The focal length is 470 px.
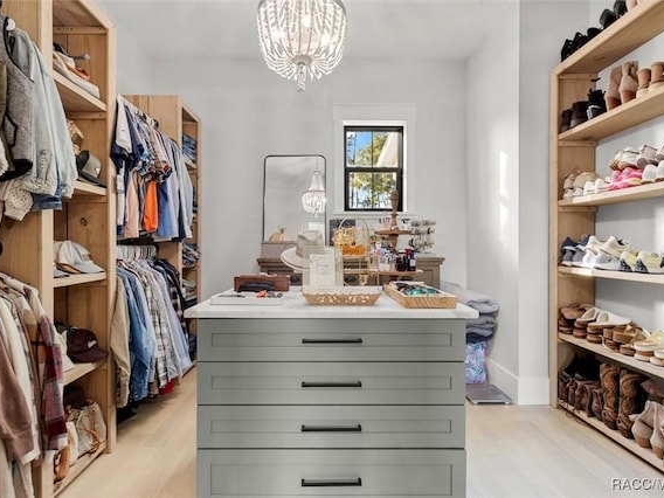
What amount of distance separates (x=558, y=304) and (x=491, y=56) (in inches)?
79.0

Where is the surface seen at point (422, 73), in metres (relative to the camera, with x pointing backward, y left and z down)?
(-4.42, -0.85, -1.66)

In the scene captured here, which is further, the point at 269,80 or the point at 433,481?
the point at 269,80

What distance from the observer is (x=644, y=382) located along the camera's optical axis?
2.47 meters

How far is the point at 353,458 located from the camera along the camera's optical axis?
5.39 feet

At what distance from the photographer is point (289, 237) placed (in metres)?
4.31

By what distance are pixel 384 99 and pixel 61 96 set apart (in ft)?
9.69

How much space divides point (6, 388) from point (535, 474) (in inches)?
86.4

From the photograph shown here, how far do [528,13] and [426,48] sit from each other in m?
1.16

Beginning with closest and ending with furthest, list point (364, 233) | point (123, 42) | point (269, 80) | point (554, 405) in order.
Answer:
point (364, 233) < point (554, 405) < point (123, 42) < point (269, 80)

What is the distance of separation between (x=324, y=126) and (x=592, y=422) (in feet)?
10.3

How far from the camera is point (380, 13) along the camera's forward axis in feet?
11.7

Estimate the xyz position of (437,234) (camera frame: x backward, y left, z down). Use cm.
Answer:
(-447, -101, -14)

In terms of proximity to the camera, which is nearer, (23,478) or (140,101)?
(23,478)

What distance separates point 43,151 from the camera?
5.58 ft

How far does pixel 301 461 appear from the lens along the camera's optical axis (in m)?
1.64

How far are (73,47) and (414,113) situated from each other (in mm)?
2945

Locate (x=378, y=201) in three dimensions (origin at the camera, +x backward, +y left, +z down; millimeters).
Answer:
(-4516, -444, -457)

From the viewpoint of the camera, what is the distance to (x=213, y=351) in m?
1.62

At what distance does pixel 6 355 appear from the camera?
1.49 meters

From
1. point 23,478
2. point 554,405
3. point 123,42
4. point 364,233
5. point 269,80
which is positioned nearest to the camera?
point 23,478

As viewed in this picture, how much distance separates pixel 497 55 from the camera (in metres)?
3.59

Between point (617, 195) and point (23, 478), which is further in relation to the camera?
point (617, 195)
